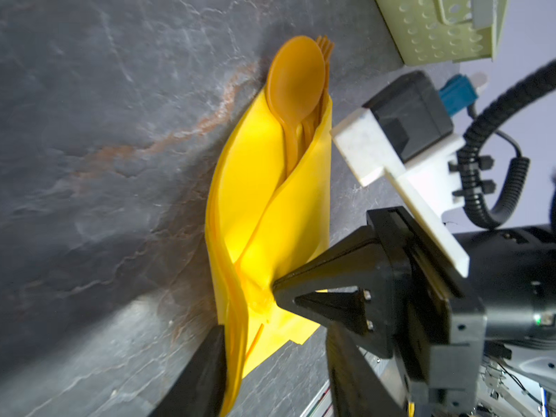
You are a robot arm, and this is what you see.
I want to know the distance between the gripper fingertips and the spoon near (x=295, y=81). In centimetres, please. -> 13.4 centimeters
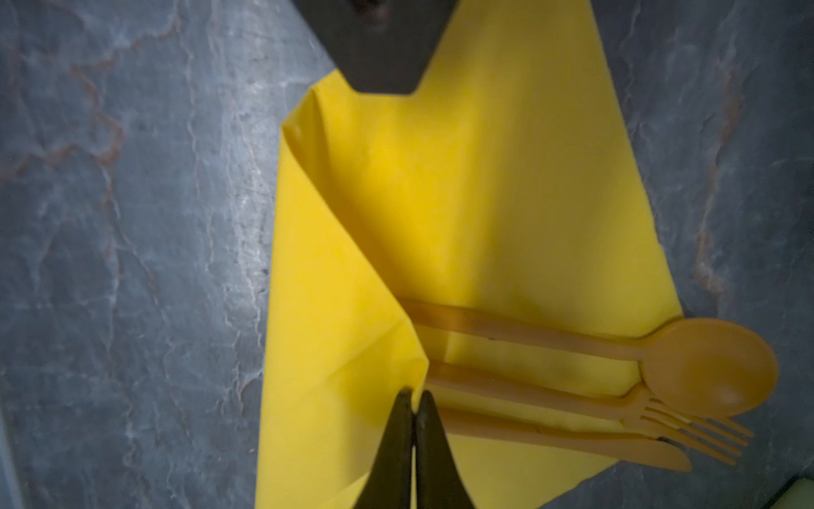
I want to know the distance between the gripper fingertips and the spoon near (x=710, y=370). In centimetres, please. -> 12.6 centimeters
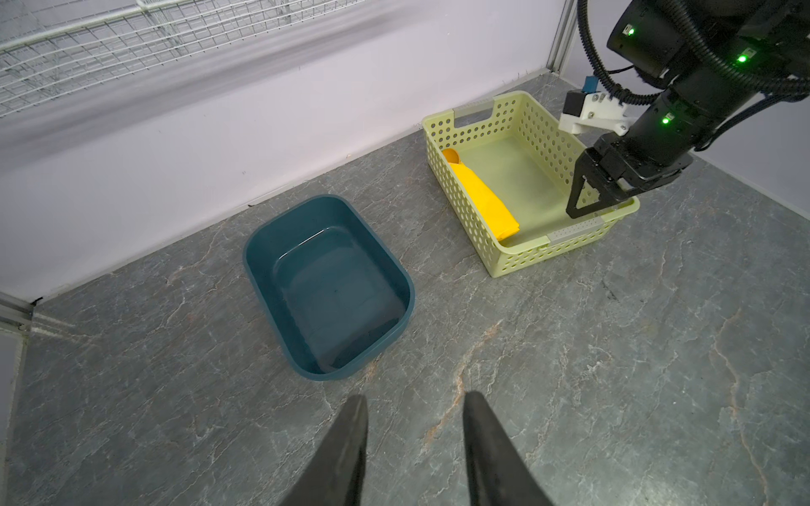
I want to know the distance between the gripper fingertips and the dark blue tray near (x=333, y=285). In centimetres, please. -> 35.6 centimeters
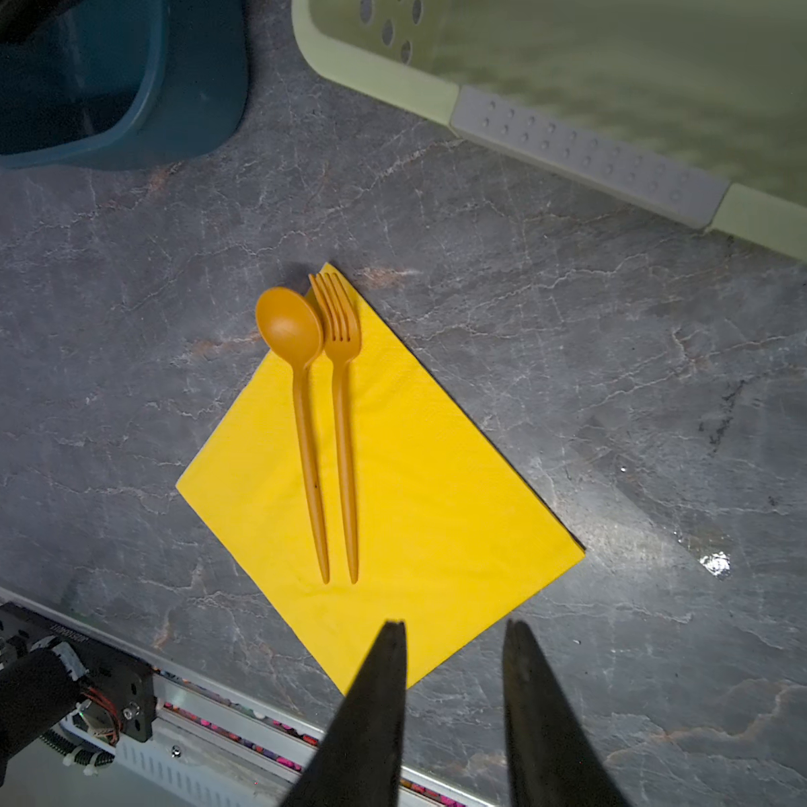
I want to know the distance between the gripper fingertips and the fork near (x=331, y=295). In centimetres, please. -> 19.6 centimeters
